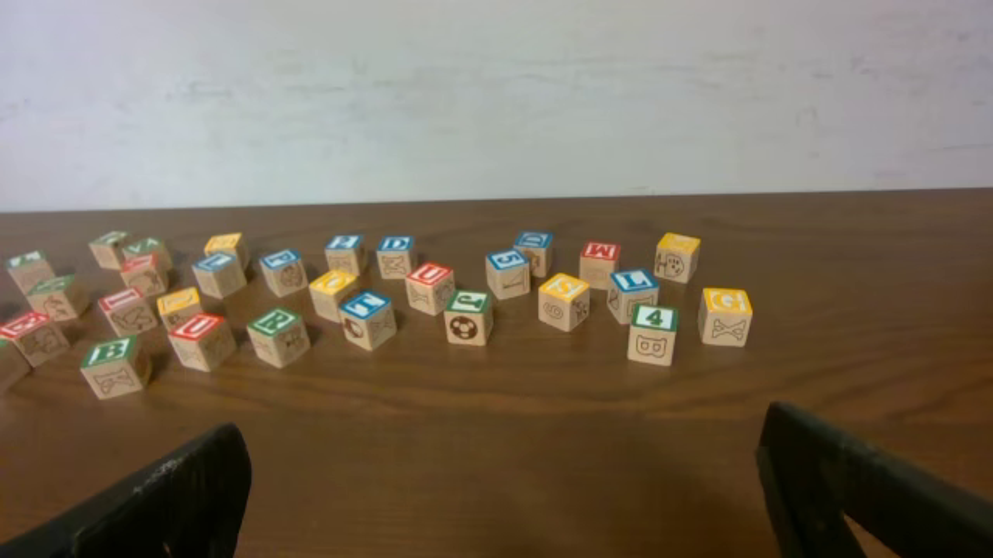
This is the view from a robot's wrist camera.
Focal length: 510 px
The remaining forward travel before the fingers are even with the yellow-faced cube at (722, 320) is 23.9 centimeters.
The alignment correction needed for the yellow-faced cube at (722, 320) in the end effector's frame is 16.2 centimeters to the right and 10.4 centimeters down.
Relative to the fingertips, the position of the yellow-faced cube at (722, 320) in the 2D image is higher.
